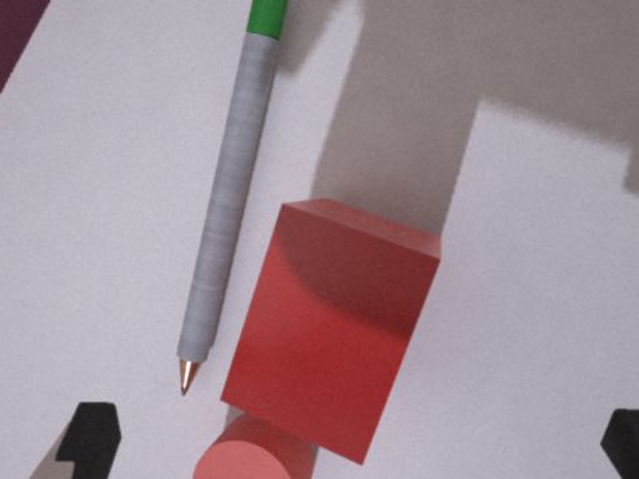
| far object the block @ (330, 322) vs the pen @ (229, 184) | the pen |
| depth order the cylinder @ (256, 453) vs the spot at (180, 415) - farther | the spot at (180, 415) |
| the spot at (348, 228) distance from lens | 11.8 cm |
